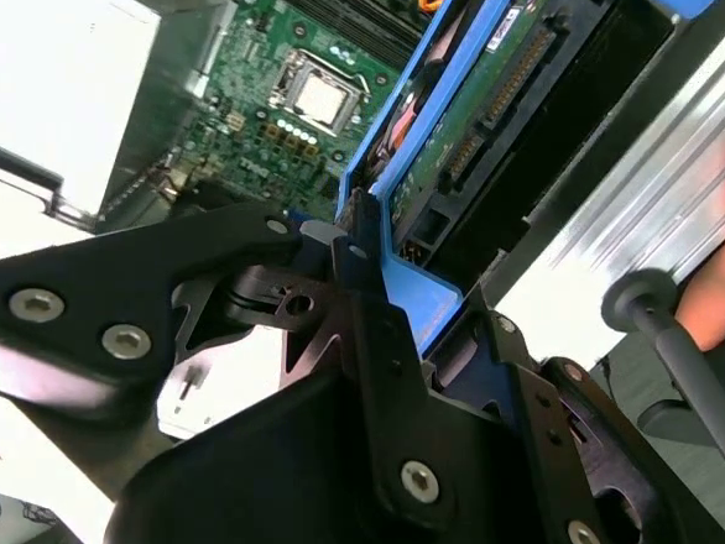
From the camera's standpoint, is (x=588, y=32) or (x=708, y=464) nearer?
(x=588, y=32)

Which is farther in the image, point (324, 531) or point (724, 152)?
point (724, 152)

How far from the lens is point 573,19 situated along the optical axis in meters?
0.109

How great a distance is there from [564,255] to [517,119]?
1.409 ft

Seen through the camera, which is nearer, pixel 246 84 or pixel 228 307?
pixel 228 307

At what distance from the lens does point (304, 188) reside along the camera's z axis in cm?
45.4

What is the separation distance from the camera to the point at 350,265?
0.110 metres

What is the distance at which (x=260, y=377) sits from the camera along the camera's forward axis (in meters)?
0.592

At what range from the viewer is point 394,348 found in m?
0.087

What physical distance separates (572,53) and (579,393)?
0.258 feet

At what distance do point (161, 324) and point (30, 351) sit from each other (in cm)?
1.7

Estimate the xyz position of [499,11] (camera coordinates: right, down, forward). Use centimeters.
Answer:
(3.6, -6.9, 12.9)

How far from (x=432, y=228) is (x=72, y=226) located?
0.864 feet

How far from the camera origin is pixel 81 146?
29.1cm

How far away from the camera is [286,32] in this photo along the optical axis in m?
0.389

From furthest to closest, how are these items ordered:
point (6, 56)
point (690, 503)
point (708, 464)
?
point (708, 464) → point (6, 56) → point (690, 503)

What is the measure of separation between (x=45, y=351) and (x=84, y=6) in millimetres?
264

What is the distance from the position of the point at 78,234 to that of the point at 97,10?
0.129 meters

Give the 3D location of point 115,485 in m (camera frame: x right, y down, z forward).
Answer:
(-0.031, 0.027, 0.062)

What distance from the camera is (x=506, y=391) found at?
98mm

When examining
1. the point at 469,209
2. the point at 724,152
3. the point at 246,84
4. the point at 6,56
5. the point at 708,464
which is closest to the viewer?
the point at 469,209

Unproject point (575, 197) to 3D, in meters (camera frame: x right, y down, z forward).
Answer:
(0.128, -0.045, 0.291)

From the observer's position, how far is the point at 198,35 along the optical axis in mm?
350
